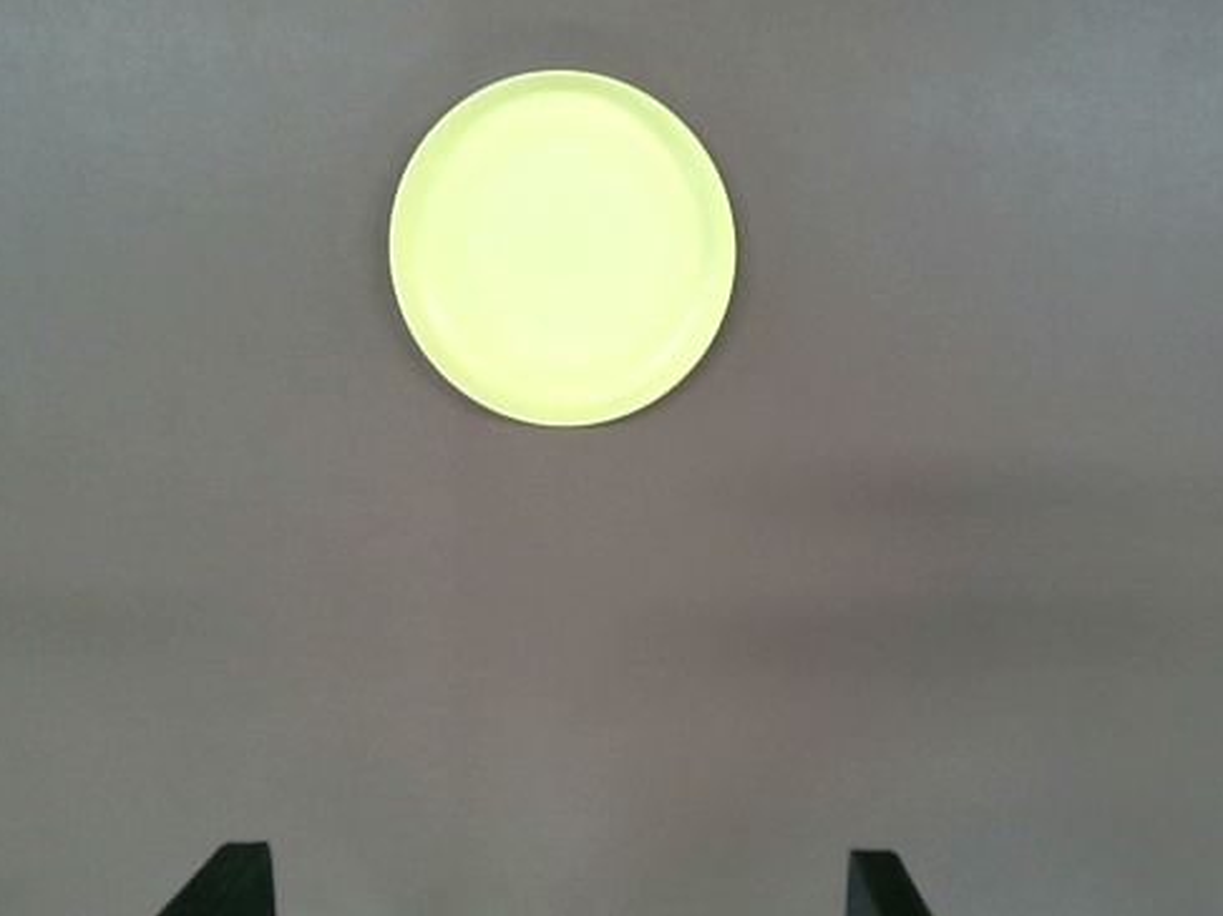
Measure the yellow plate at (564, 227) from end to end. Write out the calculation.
True size ≈ 18.4 cm
Edges: (562, 71), (562, 424)
Size in pixels = 424 − 71 = 353 px
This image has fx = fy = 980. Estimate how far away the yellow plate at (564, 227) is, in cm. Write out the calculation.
Depth = focal length × true size / size in pixels = 980 × 18.4 / 353 = 51.1 cm
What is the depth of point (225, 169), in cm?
51.1
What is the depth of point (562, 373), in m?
0.550
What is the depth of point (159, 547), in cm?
56.7
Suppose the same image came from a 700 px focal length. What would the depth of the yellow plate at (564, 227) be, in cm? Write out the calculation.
Depth = focal length × true size / size in pixels = 700 × 18.4 / 353 = 36.5 cm
